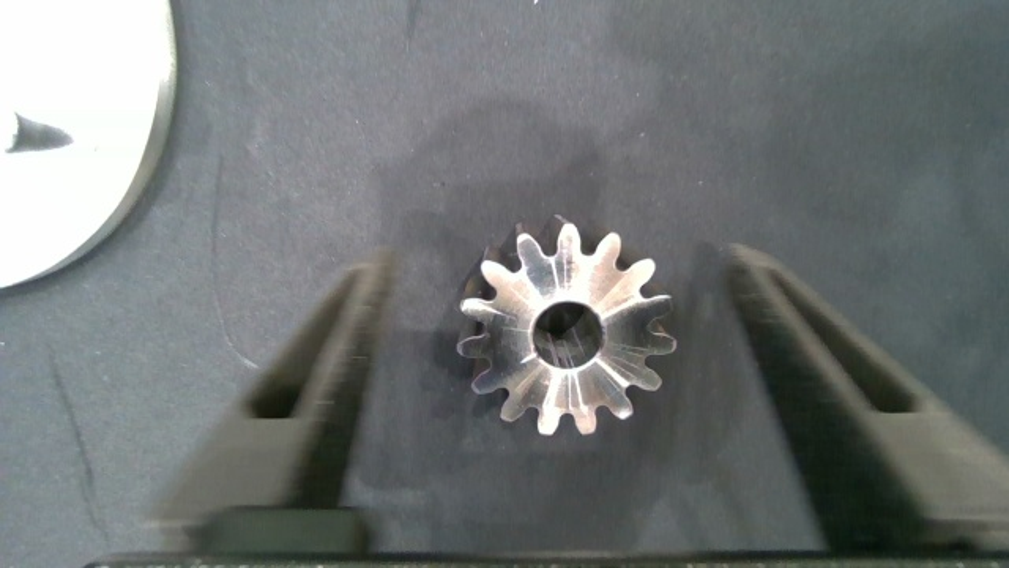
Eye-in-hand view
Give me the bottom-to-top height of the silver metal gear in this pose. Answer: 31 mm
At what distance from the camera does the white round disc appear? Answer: 124 mm
